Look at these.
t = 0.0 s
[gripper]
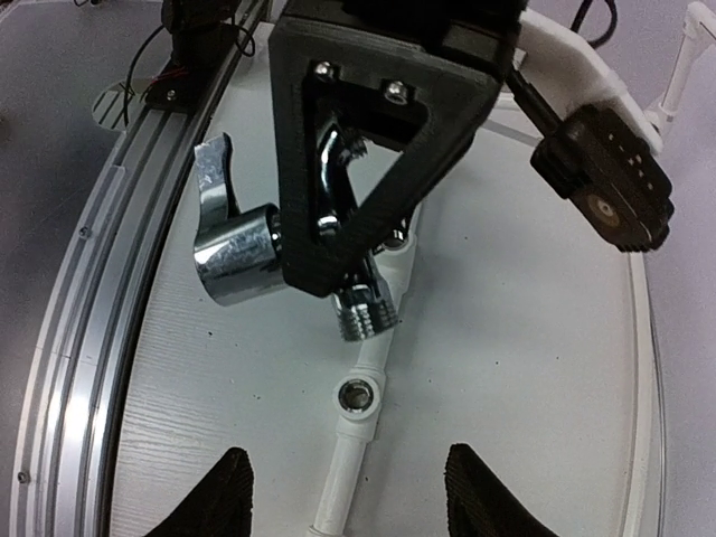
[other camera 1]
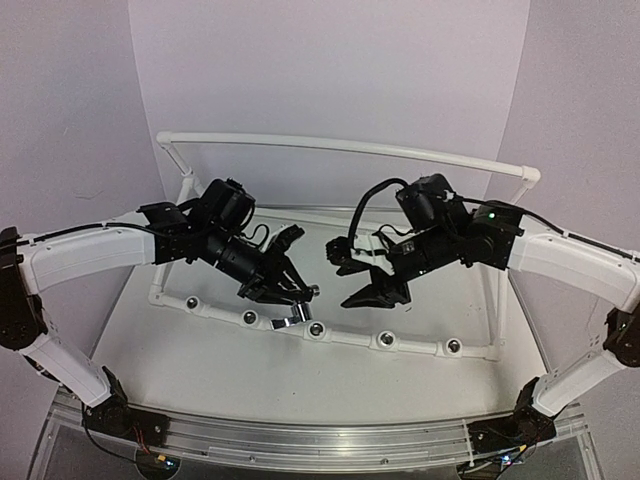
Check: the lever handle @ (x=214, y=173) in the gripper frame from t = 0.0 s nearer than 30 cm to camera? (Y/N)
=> Y
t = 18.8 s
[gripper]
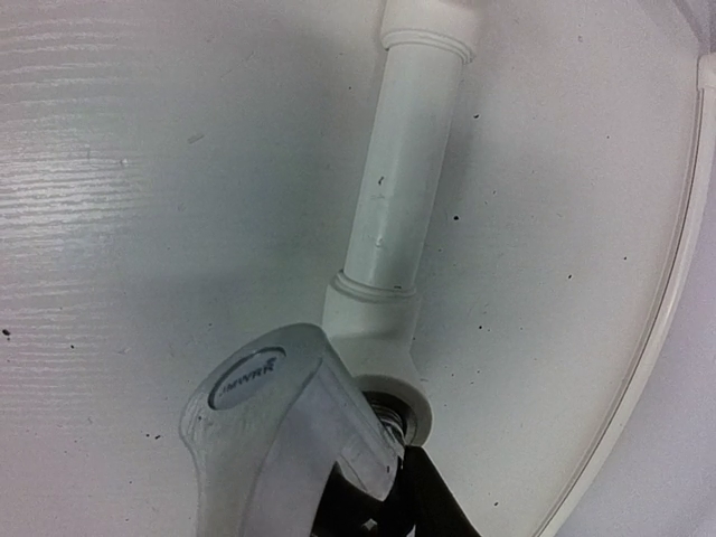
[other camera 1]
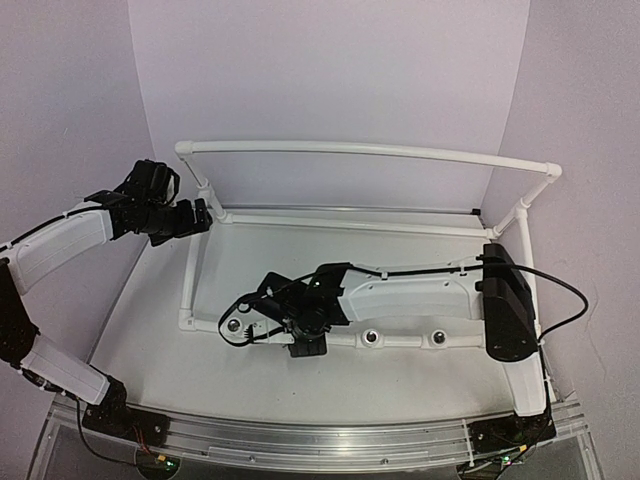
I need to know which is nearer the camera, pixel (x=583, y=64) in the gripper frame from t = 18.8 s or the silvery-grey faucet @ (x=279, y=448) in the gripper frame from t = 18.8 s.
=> silvery-grey faucet @ (x=279, y=448) in the gripper frame from t = 18.8 s
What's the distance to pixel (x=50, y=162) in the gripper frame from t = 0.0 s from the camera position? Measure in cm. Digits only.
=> 34.7
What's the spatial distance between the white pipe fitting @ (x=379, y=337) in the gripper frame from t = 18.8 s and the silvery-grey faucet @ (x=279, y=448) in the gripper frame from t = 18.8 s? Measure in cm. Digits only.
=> 7.9
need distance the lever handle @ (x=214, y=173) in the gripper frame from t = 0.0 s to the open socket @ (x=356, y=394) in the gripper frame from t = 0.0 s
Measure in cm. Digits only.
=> 22.6
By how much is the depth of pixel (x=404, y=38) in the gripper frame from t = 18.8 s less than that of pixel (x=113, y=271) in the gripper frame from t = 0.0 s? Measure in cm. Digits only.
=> 21.2
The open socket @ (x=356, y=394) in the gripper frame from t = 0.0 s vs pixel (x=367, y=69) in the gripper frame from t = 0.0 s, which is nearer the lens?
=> pixel (x=367, y=69) in the gripper frame from t = 0.0 s
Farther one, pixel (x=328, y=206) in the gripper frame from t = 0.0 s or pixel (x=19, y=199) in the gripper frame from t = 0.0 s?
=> pixel (x=19, y=199) in the gripper frame from t = 0.0 s
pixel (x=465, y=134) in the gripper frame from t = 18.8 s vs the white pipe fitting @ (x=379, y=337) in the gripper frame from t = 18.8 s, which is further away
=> pixel (x=465, y=134) in the gripper frame from t = 18.8 s
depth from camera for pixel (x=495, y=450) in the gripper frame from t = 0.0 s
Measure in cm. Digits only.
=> 35.5
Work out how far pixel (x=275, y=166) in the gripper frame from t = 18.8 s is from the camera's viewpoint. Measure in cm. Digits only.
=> 12.4
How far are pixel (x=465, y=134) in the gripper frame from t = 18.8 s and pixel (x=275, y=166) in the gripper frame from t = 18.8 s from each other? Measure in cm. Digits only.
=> 8.4
